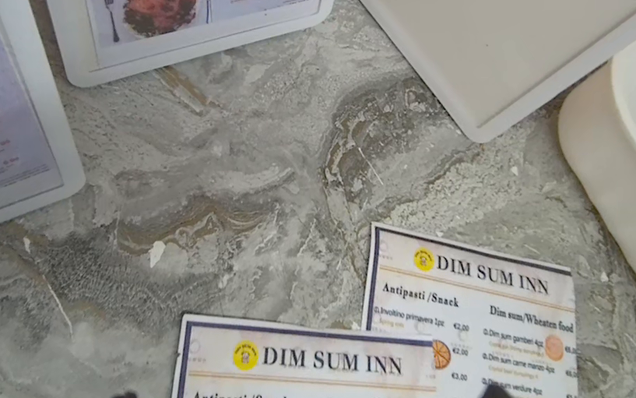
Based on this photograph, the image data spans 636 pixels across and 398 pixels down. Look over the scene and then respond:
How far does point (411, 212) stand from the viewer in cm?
32.6

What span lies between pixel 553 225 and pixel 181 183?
241 millimetres

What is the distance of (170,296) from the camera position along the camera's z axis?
27.5cm

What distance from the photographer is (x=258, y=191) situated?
301 mm

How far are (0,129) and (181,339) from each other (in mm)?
126

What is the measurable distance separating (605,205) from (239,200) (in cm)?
23.8

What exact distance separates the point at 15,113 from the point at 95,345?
0.112 metres

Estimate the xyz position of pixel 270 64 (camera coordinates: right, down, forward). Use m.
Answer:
(-0.030, -0.080, 0.321)

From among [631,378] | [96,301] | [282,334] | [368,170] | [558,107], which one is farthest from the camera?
[558,107]

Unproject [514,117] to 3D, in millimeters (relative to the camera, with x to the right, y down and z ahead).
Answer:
(121, -49, 324)

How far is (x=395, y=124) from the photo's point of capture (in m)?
0.338

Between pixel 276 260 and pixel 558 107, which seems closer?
pixel 276 260

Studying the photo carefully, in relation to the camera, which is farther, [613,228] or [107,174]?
[613,228]

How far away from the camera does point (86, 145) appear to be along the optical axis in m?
0.278

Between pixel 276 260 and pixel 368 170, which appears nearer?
pixel 276 260

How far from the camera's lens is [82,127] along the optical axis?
0.916 ft

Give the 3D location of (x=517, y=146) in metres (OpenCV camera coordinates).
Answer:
(0.137, -0.036, 0.363)

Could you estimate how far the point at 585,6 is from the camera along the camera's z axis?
0.880ft

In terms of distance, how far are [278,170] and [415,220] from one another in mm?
89

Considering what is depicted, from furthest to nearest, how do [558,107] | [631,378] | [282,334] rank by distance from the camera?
[558,107] → [631,378] → [282,334]

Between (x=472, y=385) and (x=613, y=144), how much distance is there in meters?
0.155

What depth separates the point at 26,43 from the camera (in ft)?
0.596

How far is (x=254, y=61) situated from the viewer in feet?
1.044
